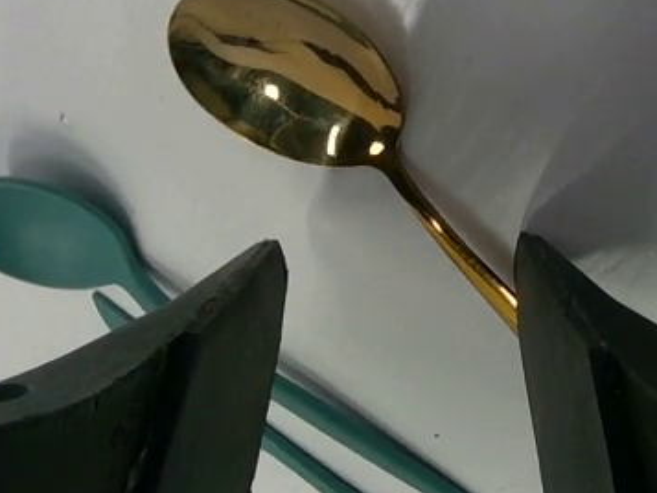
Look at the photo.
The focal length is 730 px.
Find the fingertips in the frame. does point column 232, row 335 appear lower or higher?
Lower

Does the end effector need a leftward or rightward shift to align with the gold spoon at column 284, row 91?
Left

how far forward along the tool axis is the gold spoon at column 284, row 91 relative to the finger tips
0.4 inches

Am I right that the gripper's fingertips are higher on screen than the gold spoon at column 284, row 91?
No

